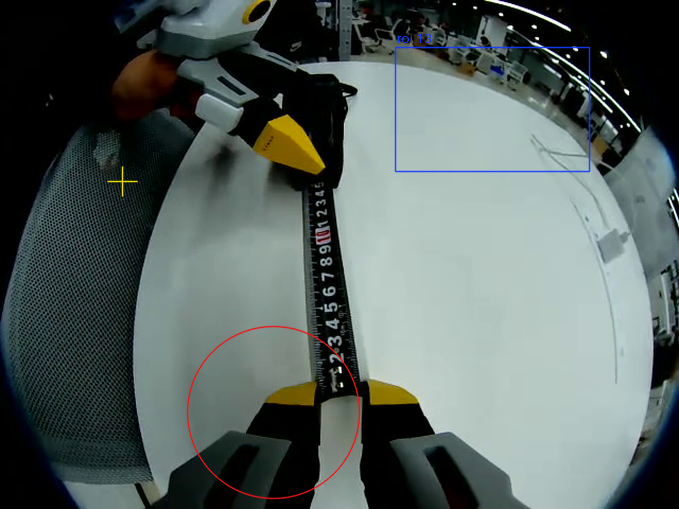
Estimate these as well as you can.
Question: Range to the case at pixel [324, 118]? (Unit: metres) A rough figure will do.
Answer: 0.14 metres

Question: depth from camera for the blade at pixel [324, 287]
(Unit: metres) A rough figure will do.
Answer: 0.13 metres

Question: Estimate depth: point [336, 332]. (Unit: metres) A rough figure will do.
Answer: 0.12 metres

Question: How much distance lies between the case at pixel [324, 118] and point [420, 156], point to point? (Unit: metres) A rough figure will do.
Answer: 0.12 metres

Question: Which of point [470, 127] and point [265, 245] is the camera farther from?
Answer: Point [470, 127]

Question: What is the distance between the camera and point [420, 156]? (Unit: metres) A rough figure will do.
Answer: 0.20 metres

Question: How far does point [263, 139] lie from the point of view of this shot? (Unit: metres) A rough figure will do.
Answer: 0.13 metres

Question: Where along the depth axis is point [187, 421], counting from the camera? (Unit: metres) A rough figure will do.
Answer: 0.11 metres

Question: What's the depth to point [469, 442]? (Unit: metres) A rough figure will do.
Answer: 0.11 metres

